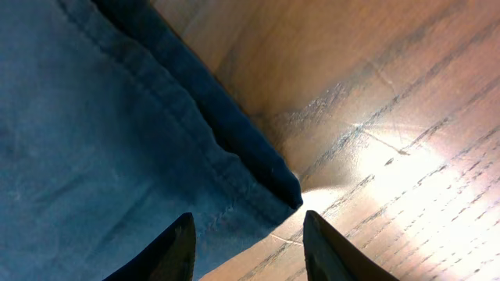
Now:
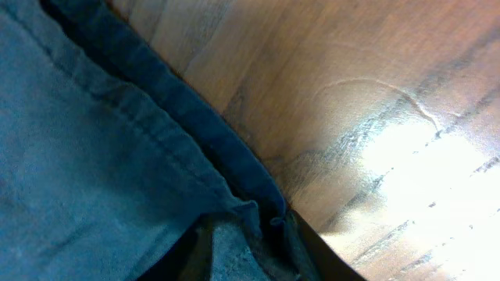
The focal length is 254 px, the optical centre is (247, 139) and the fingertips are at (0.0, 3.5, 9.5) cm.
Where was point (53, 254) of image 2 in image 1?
[51, 200]
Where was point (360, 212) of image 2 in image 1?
[329, 168]
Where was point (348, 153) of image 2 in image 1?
[321, 113]
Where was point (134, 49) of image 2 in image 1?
[140, 10]
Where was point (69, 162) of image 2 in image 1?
[72, 113]
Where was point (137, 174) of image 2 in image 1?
[136, 126]
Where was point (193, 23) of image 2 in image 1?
out of view
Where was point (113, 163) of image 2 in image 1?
[114, 115]
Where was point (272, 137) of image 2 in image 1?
[256, 96]
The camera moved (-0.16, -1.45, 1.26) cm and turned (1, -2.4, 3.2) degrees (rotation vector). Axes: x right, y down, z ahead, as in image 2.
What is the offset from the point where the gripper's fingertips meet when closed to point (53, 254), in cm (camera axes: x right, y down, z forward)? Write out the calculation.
Same point in image 1: (51, 200)
Lens distortion: small
Without the rotation = (51, 200) rotated by (-1, 2.4, -3.2) degrees = (70, 213)
Shift in y = 213 - 254 = -41 px
Pixels from centre = 213 - 139 = 74 px
Depth = (focal length * move down - pixels from centre * move ahead) / shift = (254 * (-1.45) - 74 * 1.26) / (-41) = (-368.3 - 93.24) / (-41) = -461.54 / (-41) = 11.3 cm
Right of the camera: about -8.8 cm
Down from the camera: about 5.2 cm
Offset = (right, down, depth) - fingertips = (-8.8, 5.2, 11.3) - (0.0, 3.5, 9.5) = (-8.8, 1.7, 1.8) cm
Between the fingers? no
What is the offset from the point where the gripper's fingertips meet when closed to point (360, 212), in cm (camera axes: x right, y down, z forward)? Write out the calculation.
Same point in image 1: (329, 168)
Lens distortion: small
Without the rotation = (329, 168) rotated by (-1, 2.4, -3.2) degrees = (343, 168)
Shift in y = 168 - 212 = -44 px
Pixels from centre = 168 - 139 = 29 px
Depth = (focal length * move down - pixels from centre * move ahead) / shift = (254 * (-1.45) - 29 * 1.26) / (-44) = (-368.3 - 36.54) / (-44) = -404.84 / (-44) = 9.2 cm
Right of the camera = (x - centre x) * depth / focal length = (360 - 247) * 9.2 / 254 = 4.1 cm
Down from the camera = (y - centre y) * depth / focal length = (212 - 139) * 9.2 / 254 = 2.6 cm
Offset = (right, down, depth) - fingertips = (4.1, 2.6, 9.2) - (0.0, 3.5, 9.5) = (4.1, -0.9, -0.3) cm
Between the fingers? maybe
